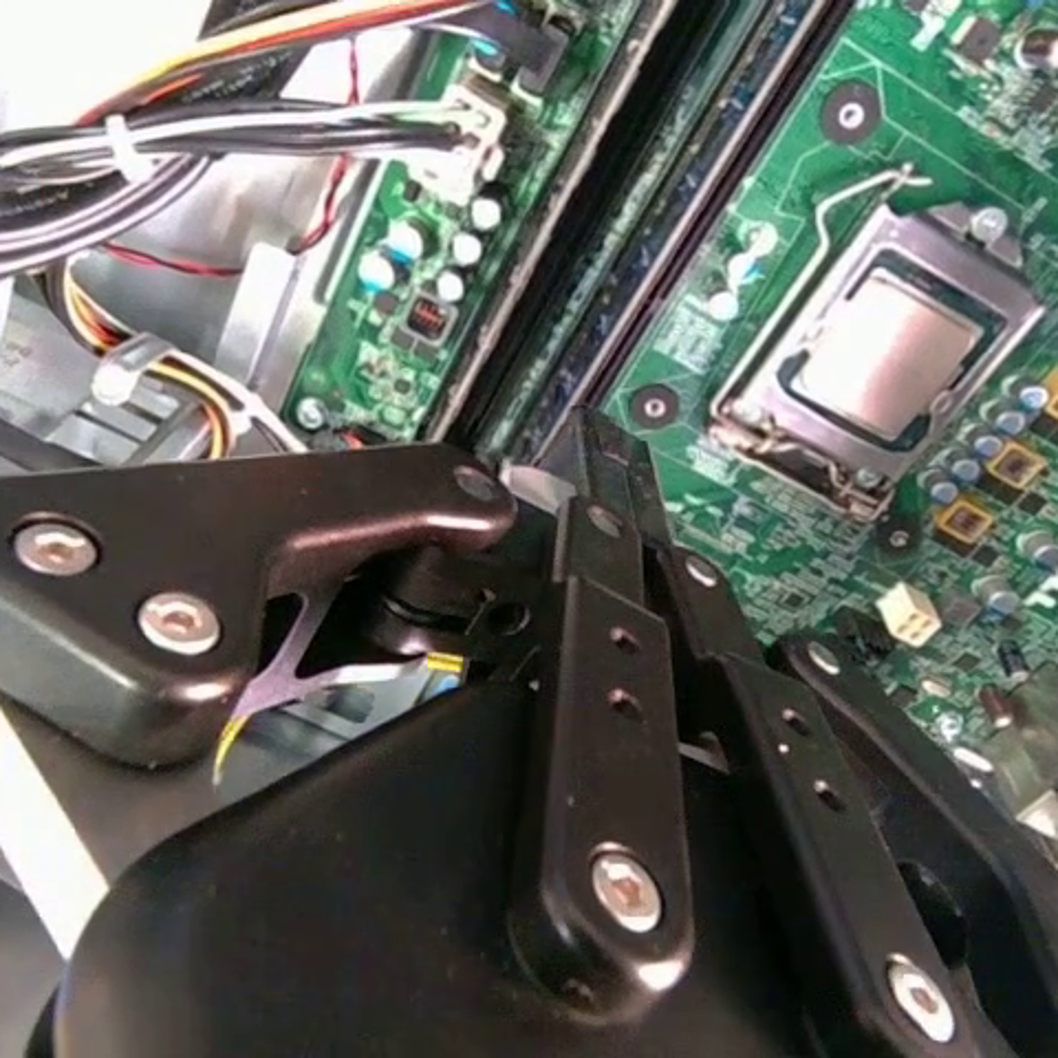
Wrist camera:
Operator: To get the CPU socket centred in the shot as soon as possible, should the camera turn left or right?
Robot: Right.
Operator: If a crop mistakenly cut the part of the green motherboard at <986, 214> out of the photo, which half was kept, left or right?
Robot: Left.
